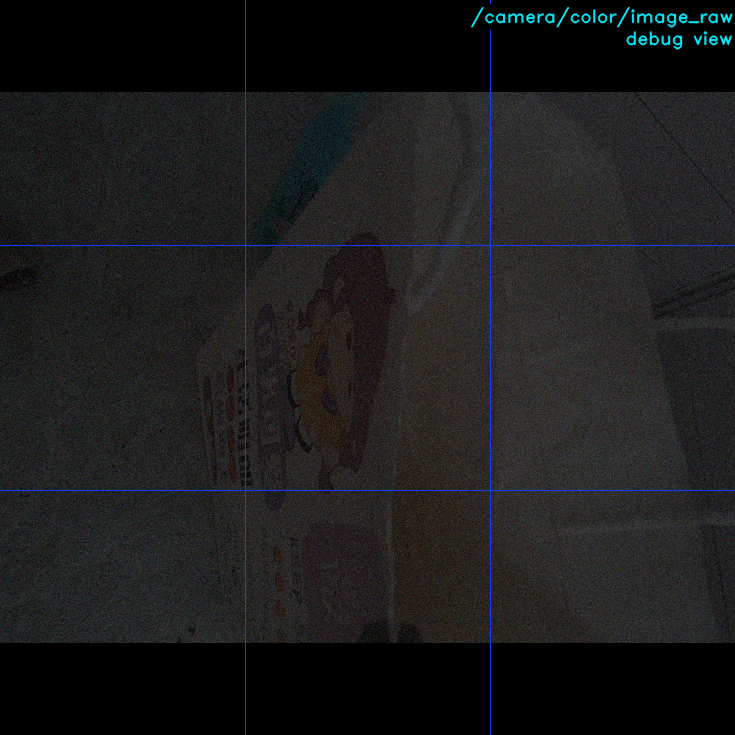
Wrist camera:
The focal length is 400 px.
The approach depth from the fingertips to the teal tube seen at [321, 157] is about 25.4 centimetres.
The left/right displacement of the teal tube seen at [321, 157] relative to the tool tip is 4.0 centimetres left.
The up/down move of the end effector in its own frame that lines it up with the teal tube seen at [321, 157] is 11.0 centimetres up.
